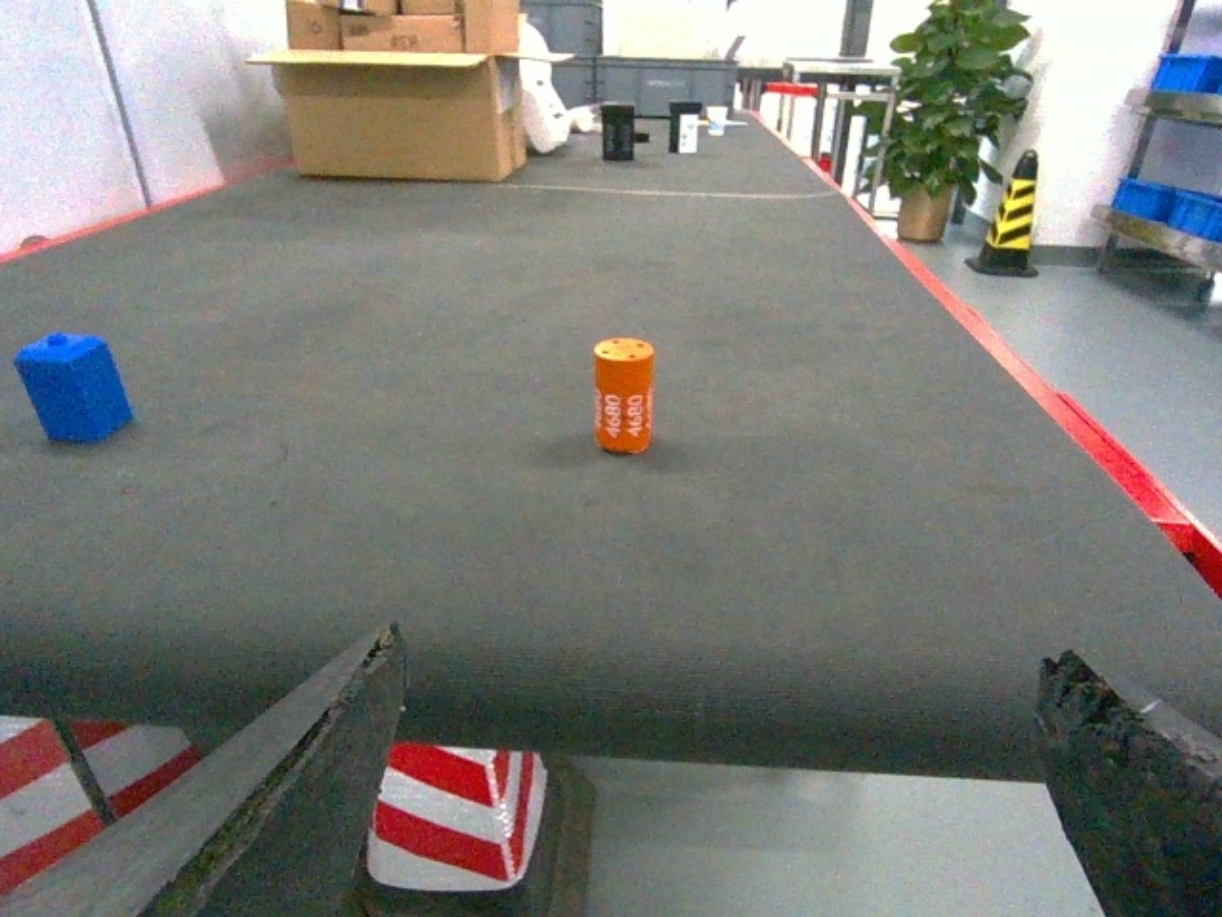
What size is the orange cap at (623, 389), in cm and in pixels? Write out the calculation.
Real span ≈ 9.1 cm
Endpoints: (623, 337), (623, 453)
Span in the image = 453 − 337 = 116 px
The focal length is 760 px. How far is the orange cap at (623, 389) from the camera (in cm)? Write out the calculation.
Depth = focal length × real span ÷ span in the image = 760 × 9.1 ÷ 116 = 59.6 cm
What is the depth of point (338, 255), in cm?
111.3
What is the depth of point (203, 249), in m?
1.129
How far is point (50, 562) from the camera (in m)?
0.476
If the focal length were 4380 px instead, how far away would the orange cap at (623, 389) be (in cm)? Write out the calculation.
Depth = focal length × real span ÷ span in the image = 4380 × 9.1 ÷ 116 = 343.6 cm
